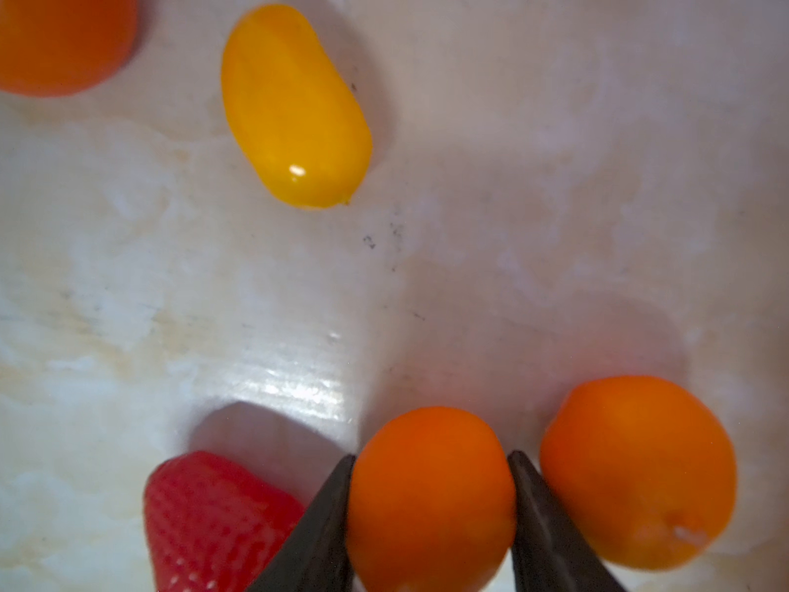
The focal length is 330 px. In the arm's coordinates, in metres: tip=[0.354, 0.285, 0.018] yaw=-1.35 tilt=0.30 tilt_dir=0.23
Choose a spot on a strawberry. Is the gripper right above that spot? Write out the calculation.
Strawberry: at (214, 518)
Going straight down, the gripper lands at: (437, 475)
Offset right in the image ≈ -0.053 m
Offset up in the image ≈ 0.002 m
Image right, in the arm's axes = (cos(yaw), sin(yaw)) = (cos(-1.35), sin(-1.35)) = (0.219, -0.976)
Image up, in the arm's axes = (-sin(yaw), cos(yaw)) = (0.976, 0.219)
Move = offset right * image right + offset up * image up = -0.053 * (0.219, -0.976) + 0.002 * (0.976, 0.219) = (-0.010, 0.052) m
Target = tip + move = (0.354, 0.285) + (-0.010, 0.052) = (0.344, 0.337) m
Distance to move = sqrt((-0.010)^2 + 0.052^2) = 0.053 m
Lined up (within 0.02 m)? 0.053 >= 0.02, so no
